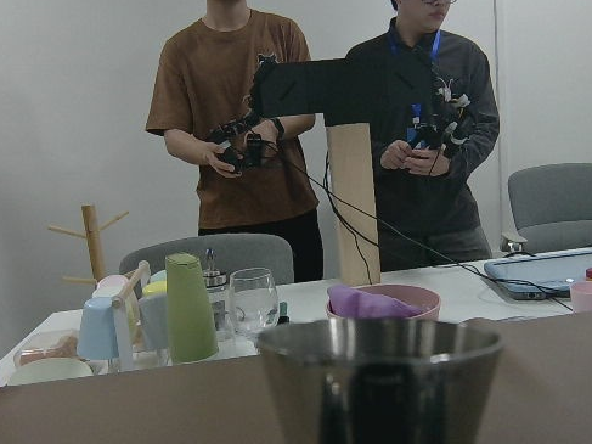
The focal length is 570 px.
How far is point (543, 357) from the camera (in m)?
0.686
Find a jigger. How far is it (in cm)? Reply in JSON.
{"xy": [378, 397], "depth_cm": 19.3}
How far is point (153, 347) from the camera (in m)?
0.877
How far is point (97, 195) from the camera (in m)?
2.515
